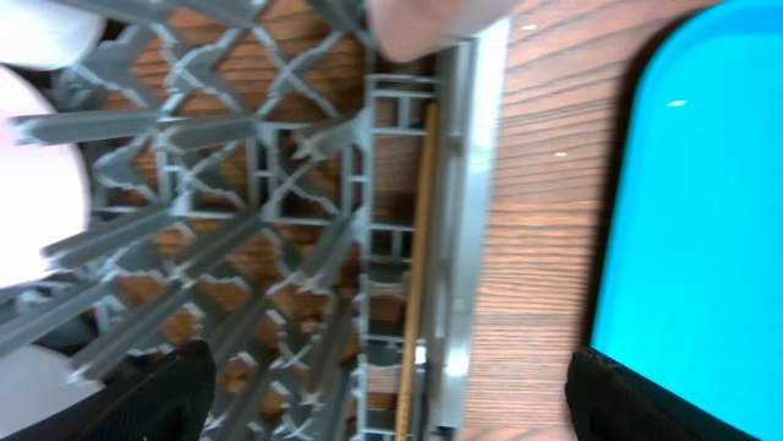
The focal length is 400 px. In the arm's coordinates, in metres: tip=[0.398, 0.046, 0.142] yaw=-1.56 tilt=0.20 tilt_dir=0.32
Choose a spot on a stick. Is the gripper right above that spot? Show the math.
Stick: at (421, 233)
Going straight down, the gripper lands at: (406, 218)
Gap right in the image ≈ 0.009 m
Gap up in the image ≈ -0.004 m
Image right, in the arm's axes = (cos(yaw), sin(yaw)) = (cos(-1.56), sin(-1.56)) = (0.011, -1.000)
Image up, in the arm's axes = (-sin(yaw), cos(yaw)) = (1.000, 0.011)
Move = gap right × image right + gap up × image up = 0.009 × (0.011, -1.000) + (-0.004) × (1.000, 0.011) = (-0.004, -0.009) m
Target = tip + move = (0.398, 0.046) + (-0.004, -0.009) = (0.394, 0.037) m
Length of the move = √((-0.004)² + (-0.009)²) = 0.010 m
Lined up (within 0.02 m)? 0.010 < 0.02, so yes
